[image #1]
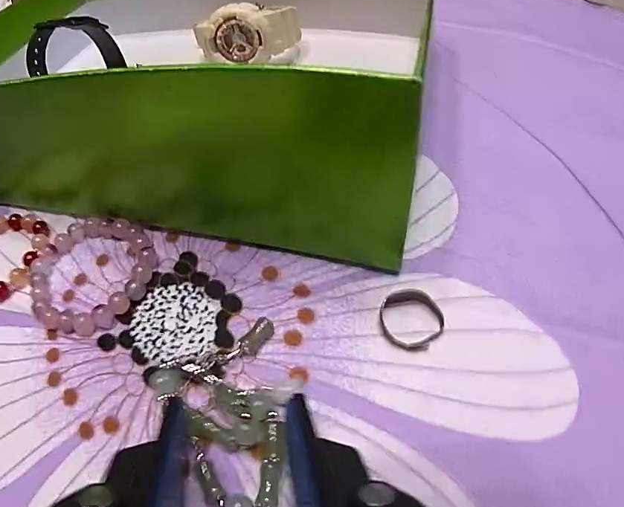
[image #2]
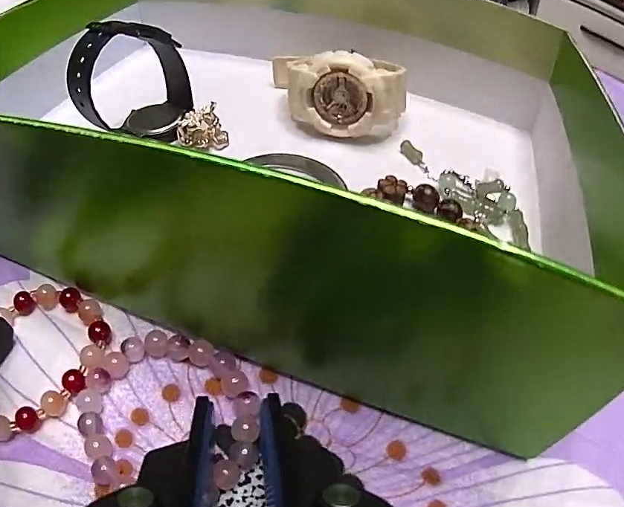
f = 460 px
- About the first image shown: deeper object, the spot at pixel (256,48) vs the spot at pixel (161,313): the spot at pixel (256,48)
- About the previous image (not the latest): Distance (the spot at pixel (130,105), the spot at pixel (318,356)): 99 mm
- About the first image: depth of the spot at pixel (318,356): 142 mm
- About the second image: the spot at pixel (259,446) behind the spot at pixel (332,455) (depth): 28 mm
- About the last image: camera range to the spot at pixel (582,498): 115 mm
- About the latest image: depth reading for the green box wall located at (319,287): 101 mm
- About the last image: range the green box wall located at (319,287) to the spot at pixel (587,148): 130 mm
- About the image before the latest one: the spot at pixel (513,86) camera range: 248 mm
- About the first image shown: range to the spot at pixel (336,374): 137 mm
